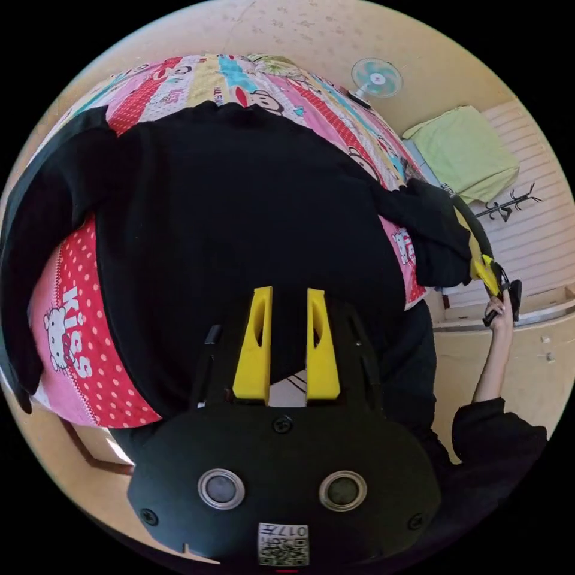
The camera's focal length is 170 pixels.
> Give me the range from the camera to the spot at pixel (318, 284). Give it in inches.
12.3 in or so.
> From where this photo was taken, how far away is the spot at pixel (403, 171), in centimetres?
71.0 cm from the camera.
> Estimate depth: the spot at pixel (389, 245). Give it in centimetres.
I'd estimate 42.5 cm.
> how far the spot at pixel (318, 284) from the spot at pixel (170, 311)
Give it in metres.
Just about 0.252 m.
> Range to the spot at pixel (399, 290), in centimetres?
The spot at pixel (399, 290) sits about 44.1 cm away.
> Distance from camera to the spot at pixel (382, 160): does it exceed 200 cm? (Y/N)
N
